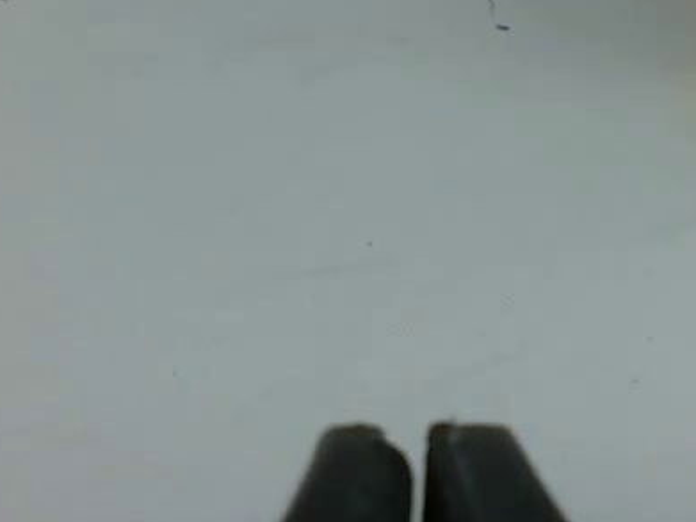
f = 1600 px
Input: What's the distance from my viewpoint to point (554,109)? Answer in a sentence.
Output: It's roughly 331 mm from the lens.
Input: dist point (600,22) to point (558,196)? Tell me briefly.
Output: About 56 mm, straight-line.
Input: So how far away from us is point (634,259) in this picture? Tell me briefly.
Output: Somewhere near 299 mm.
